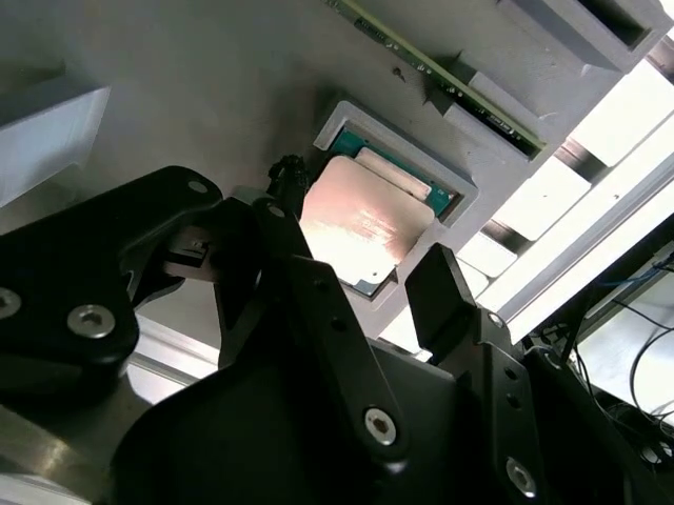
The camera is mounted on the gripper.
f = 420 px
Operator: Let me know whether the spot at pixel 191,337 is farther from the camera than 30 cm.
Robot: No
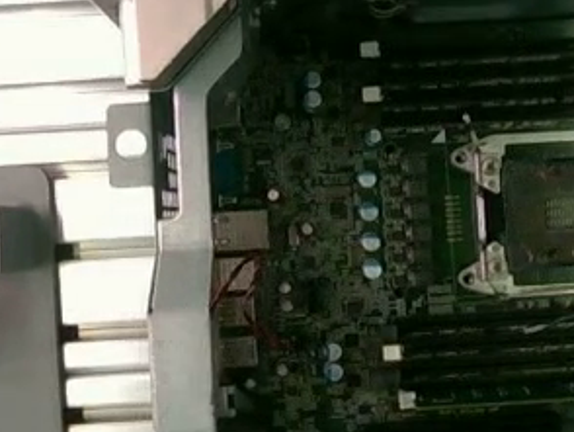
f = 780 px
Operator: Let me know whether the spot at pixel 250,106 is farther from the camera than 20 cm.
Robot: Yes
